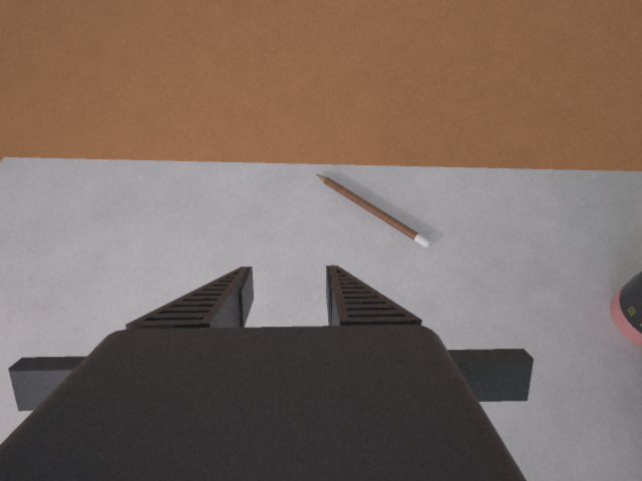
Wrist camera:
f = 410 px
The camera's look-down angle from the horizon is 56 degrees.
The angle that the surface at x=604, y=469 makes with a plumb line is 90 degrees.
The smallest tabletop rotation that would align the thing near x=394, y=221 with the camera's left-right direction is 43 degrees.
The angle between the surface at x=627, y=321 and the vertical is 1 degree.
